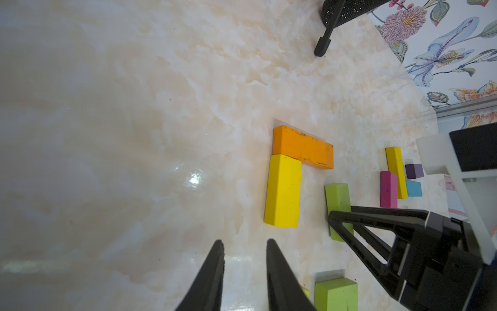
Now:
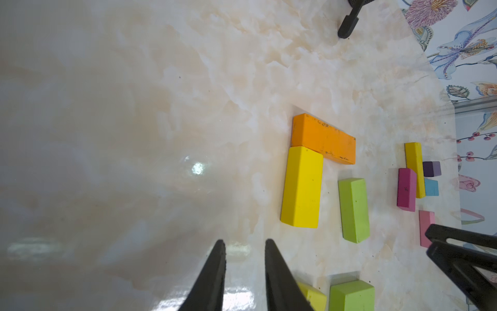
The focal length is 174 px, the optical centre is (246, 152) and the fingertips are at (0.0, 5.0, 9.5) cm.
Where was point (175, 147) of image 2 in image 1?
[167, 158]
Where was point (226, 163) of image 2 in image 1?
[213, 171]
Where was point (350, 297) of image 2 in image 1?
[332, 292]
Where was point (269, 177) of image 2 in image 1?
[252, 183]
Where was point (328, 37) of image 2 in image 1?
[305, 57]
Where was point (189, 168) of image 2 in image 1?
[179, 176]
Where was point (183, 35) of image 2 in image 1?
[173, 64]
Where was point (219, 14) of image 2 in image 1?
[203, 44]
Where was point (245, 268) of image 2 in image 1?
[232, 265]
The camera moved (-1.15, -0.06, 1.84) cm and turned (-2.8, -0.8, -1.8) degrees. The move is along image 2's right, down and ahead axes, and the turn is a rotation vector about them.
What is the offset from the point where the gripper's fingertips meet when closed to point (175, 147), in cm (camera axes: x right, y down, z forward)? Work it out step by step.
In image 1: (167, 158)
Lens distortion: small
Corrected for the turn = (167, 158) rotated by (2.8, 0.8, 1.8) degrees = (170, 147)
Shift in x = 170 - 175 = -5 px, too small to triangulate
Depth: about 10.5 cm
Right of the camera = (x - centre x) * depth / focal length = (175 - 246) * 10.5 / 174 = -4.3 cm
Down from the camera = (y - centre y) * depth / focal length = (147 - 152) * 10.5 / 174 = -0.3 cm
From the fingertips = (right, down, depth) - fingertips = (-4.3, -0.3, 10.5) - (0.0, 5.0, 9.5) = (-4.3, -5.3, 1.0) cm
Between the fingers? no
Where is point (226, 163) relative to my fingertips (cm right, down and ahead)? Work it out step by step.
In image 1: (213, 171)
Lens distortion: small
Corrected for the turn = (213, 171) rotated by (2.8, 0.8, 1.8) degrees = (215, 161)
Shift in x = 215 - 226 = -11 px
Pixels from centre = 215 - 246 = -31 px
Depth = (focal length * move right - pixels from centre * move ahead) / shift = (174 * (-1.15) - (-31) * 1.84) / (-11) = (-200.1 - (-57.04)) / (-11) = -143.06 / (-11) = 13.0 cm
Right of the camera = (x - centre x) * depth / focal length = (226 - 246) * 13.0 / 174 = -1.5 cm
Down from the camera = (y - centre y) * depth / focal length = (163 - 152) * 13.0 / 174 = 0.8 cm
From the fingertips = (right, down, depth) - fingertips = (-1.5, 0.8, 13.0) - (0.0, 5.0, 9.5) = (-1.5, -4.2, 3.5) cm
Between the fingers? no
